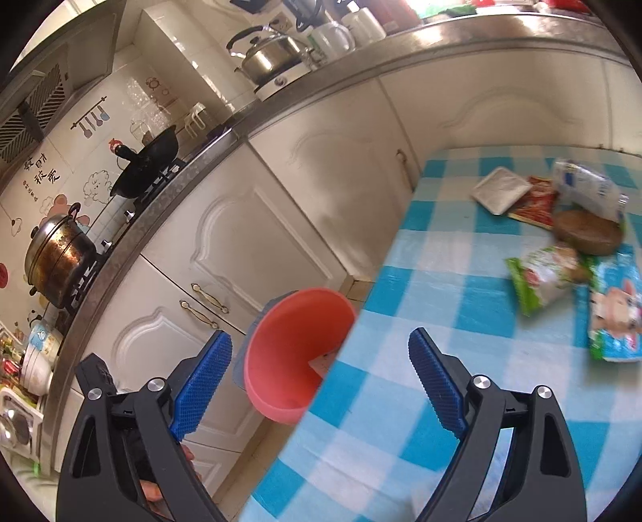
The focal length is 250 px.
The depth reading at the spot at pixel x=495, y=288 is 7.1 in.
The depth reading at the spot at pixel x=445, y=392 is 2.8 in.
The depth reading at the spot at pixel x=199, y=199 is 21.3 in.
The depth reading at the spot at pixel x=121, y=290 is 16.6 in.
